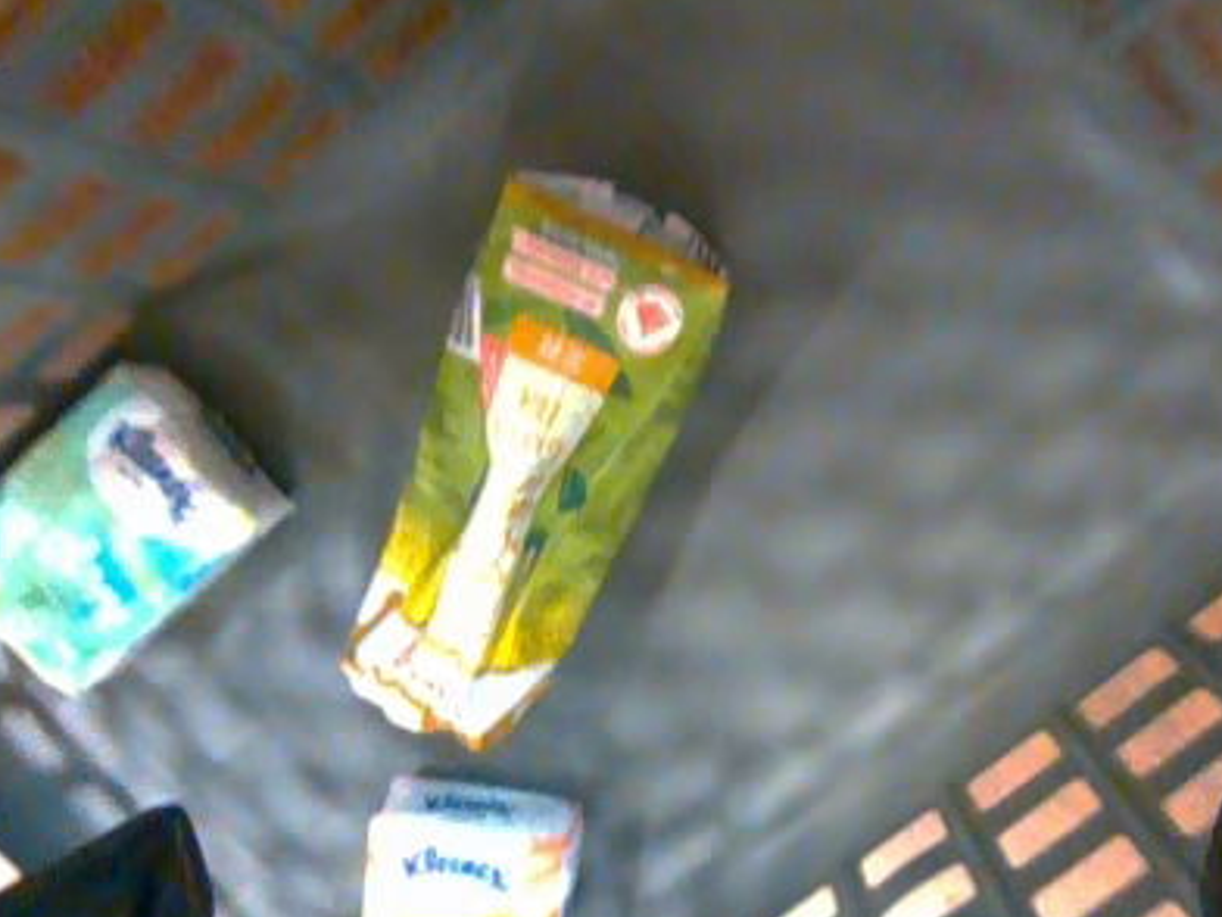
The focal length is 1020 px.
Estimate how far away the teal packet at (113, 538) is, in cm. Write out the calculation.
Physical span ≈ 5.2 cm
Edge pixels: (29, 447), (177, 608)
Apparent span = √((177 − 29)² + (608 − 447)²) = 219 px
Depth = focal length × physical span ÷ apparent span = 1020 × 5.2 ÷ 219 = 24.2 cm
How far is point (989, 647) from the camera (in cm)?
28.3
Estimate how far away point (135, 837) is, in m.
0.084
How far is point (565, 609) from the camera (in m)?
0.263
